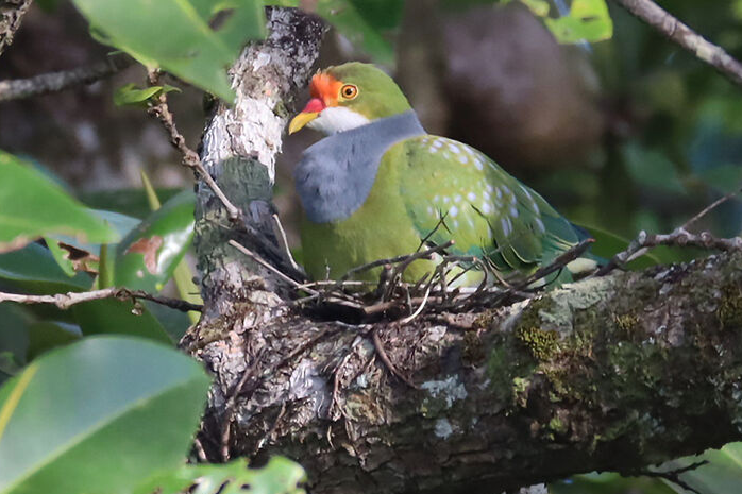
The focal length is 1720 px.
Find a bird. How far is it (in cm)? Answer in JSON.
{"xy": [410, 190], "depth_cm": 116.9}
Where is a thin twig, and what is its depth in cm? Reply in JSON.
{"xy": [67, 299], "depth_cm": 99.5}
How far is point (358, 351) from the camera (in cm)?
95.5
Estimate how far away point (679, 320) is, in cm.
86.1
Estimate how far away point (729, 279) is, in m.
0.86
